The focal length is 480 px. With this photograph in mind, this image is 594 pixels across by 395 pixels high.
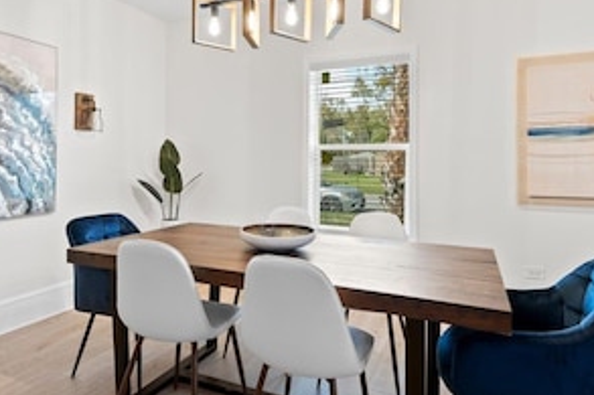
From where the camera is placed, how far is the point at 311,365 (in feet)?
5.19

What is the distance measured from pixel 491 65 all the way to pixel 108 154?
3.05 meters

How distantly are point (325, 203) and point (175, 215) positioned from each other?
4.83 ft

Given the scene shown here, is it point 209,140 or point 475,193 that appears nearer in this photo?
point 475,193

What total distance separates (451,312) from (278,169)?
9.12 feet

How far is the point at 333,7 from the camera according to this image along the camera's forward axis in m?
1.90

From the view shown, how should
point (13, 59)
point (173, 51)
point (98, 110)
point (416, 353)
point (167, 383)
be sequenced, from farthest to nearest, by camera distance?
point (173, 51), point (98, 110), point (13, 59), point (167, 383), point (416, 353)

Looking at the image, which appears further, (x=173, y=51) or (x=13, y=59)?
(x=173, y=51)

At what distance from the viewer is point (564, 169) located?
3131 mm

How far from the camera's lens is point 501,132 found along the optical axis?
129 inches

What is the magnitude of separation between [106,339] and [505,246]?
107 inches

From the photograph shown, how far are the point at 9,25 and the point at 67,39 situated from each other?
18.3 inches

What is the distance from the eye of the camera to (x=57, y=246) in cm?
353

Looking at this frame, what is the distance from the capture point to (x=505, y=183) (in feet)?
10.9

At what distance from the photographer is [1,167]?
302cm

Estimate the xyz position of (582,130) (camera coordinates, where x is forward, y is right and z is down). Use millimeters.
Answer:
(3047, 1827, -447)

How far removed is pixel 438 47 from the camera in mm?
3424

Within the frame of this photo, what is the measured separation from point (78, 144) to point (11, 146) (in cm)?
58

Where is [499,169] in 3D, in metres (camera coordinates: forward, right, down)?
(3.32, 1.40, -0.22)

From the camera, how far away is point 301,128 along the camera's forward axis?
398 cm

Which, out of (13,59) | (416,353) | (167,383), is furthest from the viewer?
(13,59)

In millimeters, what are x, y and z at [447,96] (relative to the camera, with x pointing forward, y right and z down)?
(3429, 1090, -758)
